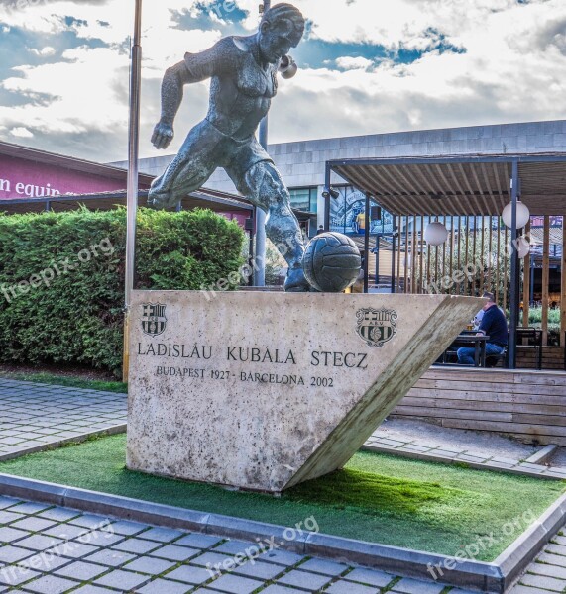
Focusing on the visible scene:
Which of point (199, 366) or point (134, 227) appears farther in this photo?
point (134, 227)

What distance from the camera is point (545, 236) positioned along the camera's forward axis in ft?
47.1

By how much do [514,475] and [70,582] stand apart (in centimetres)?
362

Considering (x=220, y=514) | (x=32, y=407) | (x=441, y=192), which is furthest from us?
(x=441, y=192)

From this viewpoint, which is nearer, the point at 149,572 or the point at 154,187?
the point at 149,572

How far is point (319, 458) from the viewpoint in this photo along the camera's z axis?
15.9 ft

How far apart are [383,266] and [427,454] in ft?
66.7

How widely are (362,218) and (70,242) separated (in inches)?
690

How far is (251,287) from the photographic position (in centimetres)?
1142

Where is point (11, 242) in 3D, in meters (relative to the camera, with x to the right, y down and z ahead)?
(-4.27, -0.87, 11.62)

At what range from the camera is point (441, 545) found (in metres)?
3.91

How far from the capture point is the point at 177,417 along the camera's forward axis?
5059mm

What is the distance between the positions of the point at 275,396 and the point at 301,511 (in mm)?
728

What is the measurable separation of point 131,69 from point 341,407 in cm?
661

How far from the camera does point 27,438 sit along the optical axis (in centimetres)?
635

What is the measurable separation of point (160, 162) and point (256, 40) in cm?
2795

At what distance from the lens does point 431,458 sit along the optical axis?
6.25 metres

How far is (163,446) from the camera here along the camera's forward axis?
5121 millimetres

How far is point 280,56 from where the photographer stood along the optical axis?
537 cm

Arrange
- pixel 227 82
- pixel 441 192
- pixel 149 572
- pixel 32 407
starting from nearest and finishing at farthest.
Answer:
pixel 149 572 → pixel 227 82 → pixel 32 407 → pixel 441 192

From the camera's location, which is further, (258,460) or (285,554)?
(258,460)

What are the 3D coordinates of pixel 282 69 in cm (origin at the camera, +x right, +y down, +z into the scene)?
(-1, -176, 571)

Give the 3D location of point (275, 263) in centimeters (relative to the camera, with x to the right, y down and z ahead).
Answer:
(-25, -105, 2344)
